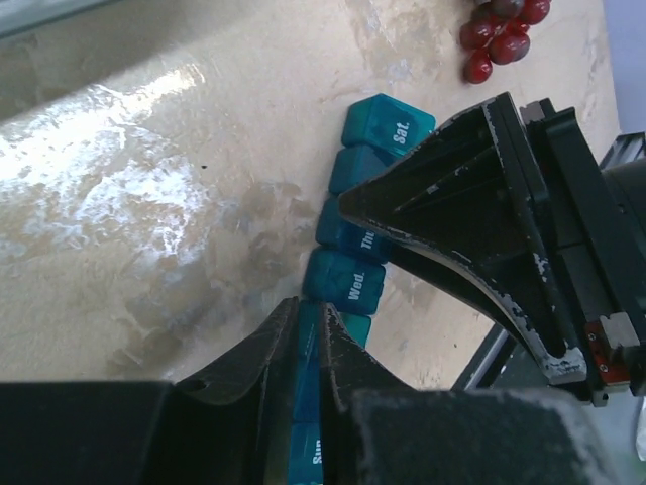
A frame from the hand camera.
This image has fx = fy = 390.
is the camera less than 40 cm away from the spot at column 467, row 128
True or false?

True.

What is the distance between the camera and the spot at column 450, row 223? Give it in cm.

Approximately 15.1 cm.

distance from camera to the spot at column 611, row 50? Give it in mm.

Approximately 473 mm.

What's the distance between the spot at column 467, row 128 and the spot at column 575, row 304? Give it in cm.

Approximately 7.7 cm.

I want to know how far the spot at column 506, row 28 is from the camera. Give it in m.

Approximately 0.276 m.

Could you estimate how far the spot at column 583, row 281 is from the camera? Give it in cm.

Approximately 12.4 cm.

